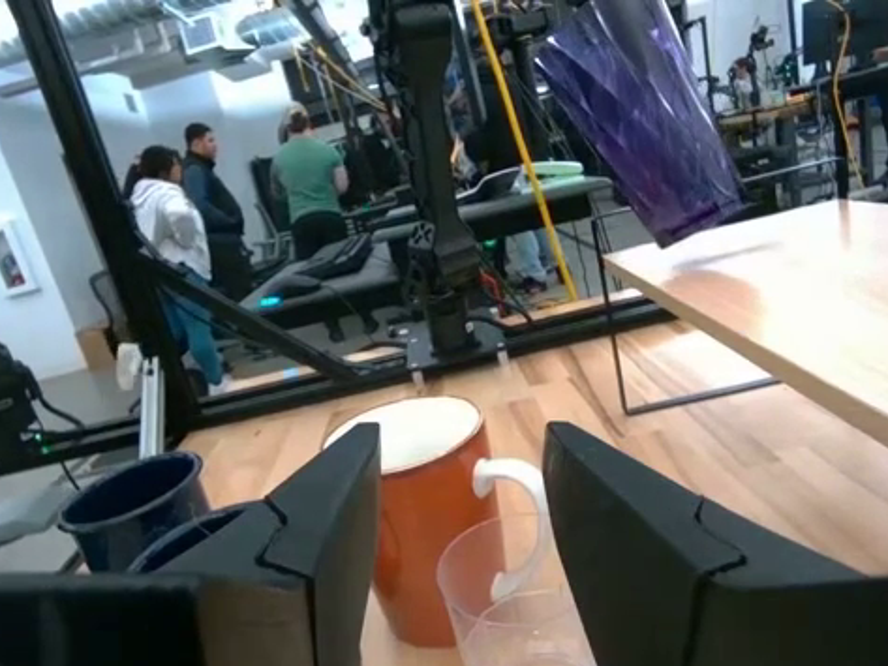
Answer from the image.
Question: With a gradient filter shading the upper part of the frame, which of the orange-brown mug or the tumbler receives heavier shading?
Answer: The tumbler.

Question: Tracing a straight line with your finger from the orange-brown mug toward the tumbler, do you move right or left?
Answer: Right.

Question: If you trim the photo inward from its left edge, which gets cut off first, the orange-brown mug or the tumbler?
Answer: The orange-brown mug.

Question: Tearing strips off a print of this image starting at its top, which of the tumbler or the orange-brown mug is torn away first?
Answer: The tumbler.

